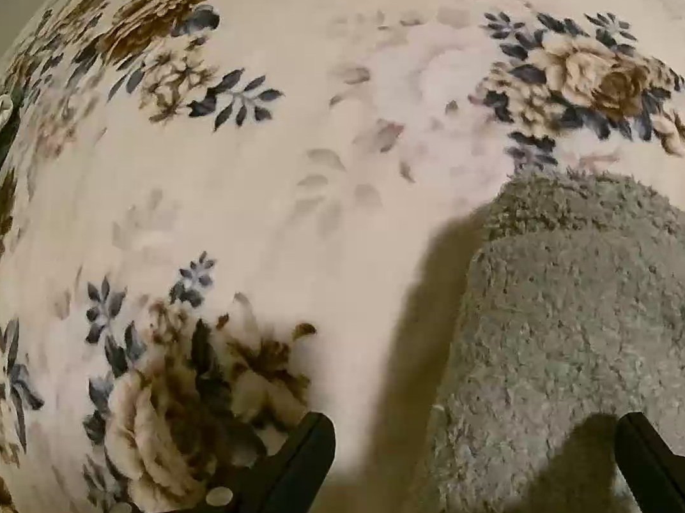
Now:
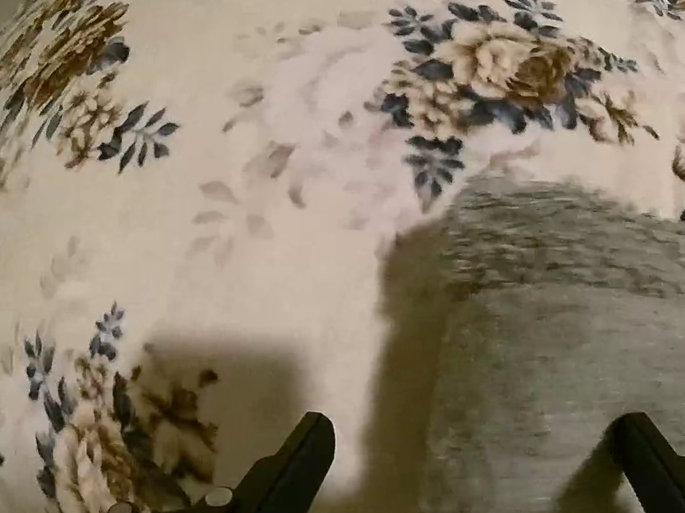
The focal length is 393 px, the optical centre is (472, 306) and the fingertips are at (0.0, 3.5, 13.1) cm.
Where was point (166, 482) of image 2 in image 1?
[242, 432]
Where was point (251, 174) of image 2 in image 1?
[360, 146]
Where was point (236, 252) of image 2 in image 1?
[343, 217]
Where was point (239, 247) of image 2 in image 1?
[346, 212]
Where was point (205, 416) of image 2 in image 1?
[296, 368]
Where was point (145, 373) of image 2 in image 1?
[233, 322]
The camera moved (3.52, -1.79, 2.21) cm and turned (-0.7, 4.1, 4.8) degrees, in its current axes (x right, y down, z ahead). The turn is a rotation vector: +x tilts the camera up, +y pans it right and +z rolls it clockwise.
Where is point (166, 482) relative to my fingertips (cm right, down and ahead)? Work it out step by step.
In image 1: (242, 432)
Lens distortion: too large to triangulate
Depth by eye ~ 14.9 cm
Right of the camera ~ -16.8 cm
Down from the camera ~ 9.7 cm
From the fingertips = (right, down, depth) - fingertips = (-16.8, 9.7, 14.9) - (0.0, 3.5, 13.1) = (-16.8, 6.2, 1.8) cm
Between the fingers? no
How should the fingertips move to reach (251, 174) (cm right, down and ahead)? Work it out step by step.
In image 1: (360, 146)
Lens distortion: too large to triangulate
Depth by eye ~ 19.4 cm
Right of the camera ~ -13.0 cm
Down from the camera ~ -7.7 cm
From the fingertips = (right, down, depth) - fingertips = (-13.0, -7.7, 19.4) - (0.0, 3.5, 13.1) = (-13.0, -11.2, 6.3) cm
Between the fingers? no
